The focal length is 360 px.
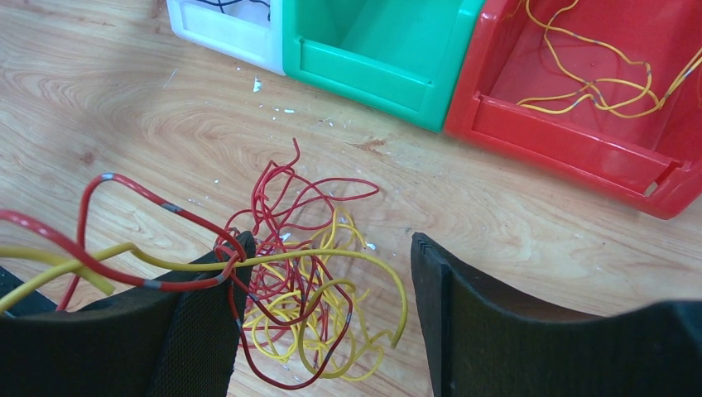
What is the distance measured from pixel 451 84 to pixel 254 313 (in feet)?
0.607

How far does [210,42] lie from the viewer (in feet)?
0.912

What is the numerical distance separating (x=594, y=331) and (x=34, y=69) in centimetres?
52.4

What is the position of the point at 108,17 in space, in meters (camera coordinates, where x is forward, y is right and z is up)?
(0.374, -0.255, 0.190)

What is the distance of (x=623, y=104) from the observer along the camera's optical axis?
21.2cm

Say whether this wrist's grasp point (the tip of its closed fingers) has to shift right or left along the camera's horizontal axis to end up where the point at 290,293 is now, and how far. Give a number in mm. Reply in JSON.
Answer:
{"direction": "left", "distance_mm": 28}

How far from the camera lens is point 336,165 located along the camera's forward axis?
25.4 centimetres

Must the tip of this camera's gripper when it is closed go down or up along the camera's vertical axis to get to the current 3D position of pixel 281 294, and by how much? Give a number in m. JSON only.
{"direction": "down", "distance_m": 0.041}

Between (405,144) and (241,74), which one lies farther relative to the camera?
(241,74)

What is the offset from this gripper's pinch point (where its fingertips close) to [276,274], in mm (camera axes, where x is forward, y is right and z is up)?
(68, -37, -28)

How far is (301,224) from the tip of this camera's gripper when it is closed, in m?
0.101

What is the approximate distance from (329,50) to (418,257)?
15.6 centimetres

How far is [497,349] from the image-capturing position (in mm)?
65

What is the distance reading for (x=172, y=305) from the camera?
78 mm

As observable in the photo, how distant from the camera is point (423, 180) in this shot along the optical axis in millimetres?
234

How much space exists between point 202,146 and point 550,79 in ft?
0.855

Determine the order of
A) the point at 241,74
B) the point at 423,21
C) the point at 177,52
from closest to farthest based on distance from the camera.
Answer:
the point at 423,21 → the point at 241,74 → the point at 177,52

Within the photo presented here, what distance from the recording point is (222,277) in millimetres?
108

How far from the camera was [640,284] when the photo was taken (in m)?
0.187

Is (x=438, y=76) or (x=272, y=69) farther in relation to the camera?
(x=272, y=69)

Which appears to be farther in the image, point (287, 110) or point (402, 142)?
point (287, 110)

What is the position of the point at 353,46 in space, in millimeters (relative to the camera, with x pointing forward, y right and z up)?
(275, 4, 116)

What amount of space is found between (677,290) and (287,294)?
0.209 metres

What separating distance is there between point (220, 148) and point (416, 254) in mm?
207

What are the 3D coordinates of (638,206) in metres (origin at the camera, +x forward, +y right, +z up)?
(0.176, 0.145, -0.005)

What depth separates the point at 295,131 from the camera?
271mm

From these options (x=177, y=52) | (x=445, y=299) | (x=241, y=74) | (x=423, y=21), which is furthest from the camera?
(x=177, y=52)
